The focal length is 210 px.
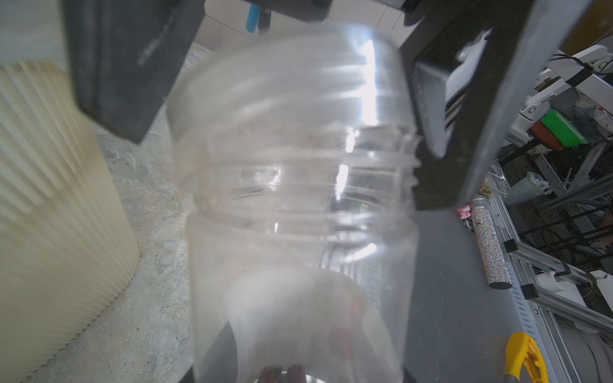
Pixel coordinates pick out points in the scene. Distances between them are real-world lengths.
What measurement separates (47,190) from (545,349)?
79.4 cm

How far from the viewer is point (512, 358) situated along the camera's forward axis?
1.230ft

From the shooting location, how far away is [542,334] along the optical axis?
0.46 meters

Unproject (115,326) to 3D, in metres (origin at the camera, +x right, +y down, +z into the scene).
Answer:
(-0.208, 0.135, 0.244)

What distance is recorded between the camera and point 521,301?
19.06 inches

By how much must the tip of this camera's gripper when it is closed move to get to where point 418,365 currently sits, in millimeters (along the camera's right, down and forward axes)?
(188, 189, 237)

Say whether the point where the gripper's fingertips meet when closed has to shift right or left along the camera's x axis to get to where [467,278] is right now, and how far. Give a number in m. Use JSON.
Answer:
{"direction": "right", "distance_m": 0.370}

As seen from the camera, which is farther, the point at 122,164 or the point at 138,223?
the point at 122,164

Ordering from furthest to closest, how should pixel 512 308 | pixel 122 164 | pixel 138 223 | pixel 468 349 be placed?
pixel 512 308 → pixel 468 349 → pixel 122 164 → pixel 138 223

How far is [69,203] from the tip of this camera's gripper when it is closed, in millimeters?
176

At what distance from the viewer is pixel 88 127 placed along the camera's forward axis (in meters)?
0.14

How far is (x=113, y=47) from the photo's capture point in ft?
0.16

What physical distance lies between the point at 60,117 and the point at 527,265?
0.86 m

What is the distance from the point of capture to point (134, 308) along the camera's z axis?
258 millimetres

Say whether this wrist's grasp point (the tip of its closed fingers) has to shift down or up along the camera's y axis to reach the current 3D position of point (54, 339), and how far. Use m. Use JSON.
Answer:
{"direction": "down", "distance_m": 0.072}

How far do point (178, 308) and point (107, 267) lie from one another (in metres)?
0.09

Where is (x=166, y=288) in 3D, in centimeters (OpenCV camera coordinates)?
(-17.0, 10.7, 27.9)

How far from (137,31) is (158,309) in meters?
0.30

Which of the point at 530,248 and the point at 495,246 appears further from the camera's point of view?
the point at 530,248

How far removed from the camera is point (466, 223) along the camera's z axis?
0.56 m

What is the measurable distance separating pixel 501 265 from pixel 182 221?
25.37 inches

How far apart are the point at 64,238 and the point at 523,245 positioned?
0.84 metres

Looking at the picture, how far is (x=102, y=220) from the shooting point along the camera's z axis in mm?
188

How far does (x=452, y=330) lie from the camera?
1.267 feet

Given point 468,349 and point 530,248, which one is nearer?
point 468,349

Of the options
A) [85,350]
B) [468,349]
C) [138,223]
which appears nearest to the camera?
[85,350]

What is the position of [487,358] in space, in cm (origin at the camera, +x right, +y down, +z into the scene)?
(33.6, 26.1, 37.8)
